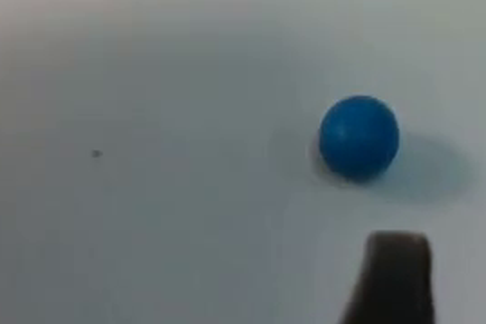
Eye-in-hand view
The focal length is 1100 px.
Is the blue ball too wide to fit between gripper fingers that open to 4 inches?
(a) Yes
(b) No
(b) No
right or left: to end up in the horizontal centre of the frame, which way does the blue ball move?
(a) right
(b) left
(b) left
